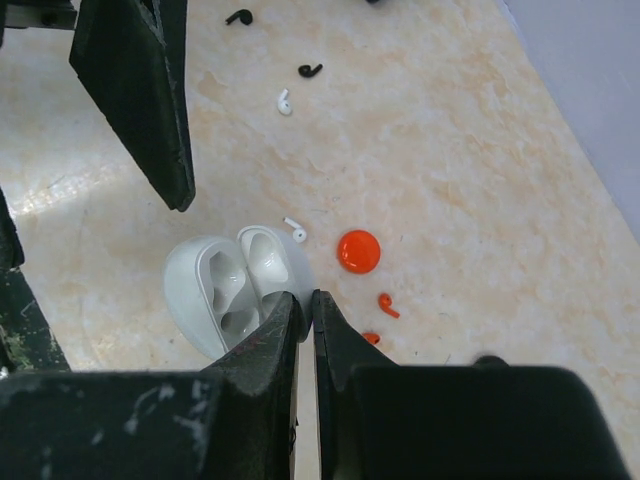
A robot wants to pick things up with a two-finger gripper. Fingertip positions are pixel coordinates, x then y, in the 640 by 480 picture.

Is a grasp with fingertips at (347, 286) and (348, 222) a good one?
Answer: Yes

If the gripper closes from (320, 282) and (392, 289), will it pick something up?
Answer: No

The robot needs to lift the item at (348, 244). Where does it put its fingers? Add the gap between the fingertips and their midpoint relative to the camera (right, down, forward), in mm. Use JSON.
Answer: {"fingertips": [[341, 225], [369, 281]], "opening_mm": 69, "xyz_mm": [40, 11, 441]}

